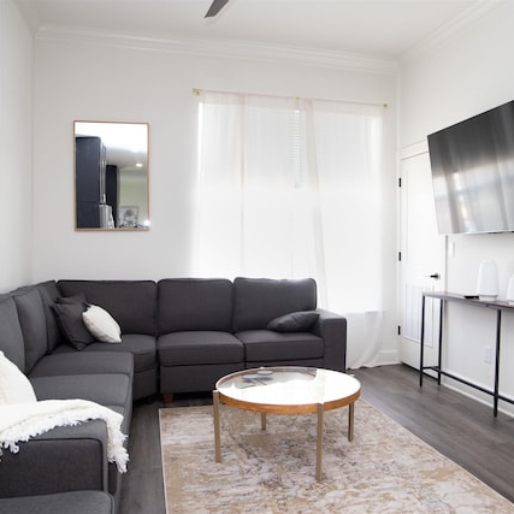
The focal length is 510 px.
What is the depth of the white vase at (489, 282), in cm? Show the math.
Edge pixels: (487, 260), (487, 300)
Real size ~ 28.5 cm
Size in the image = 300 - 260 = 40 px
Depth = focal length * real size / size in the image = 510 * 28.5 / 40 = 363.4 cm
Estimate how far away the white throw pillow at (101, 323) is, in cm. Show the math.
Edge pixels: (88, 305), (120, 343)
Real size ~ 35.9 cm
Size in the image = sqrt((120 - 88)**2 + (343 - 305)**2) = 50 px
Depth = focal length * real size / size in the image = 510 * 35.9 / 50 = 366.2 cm
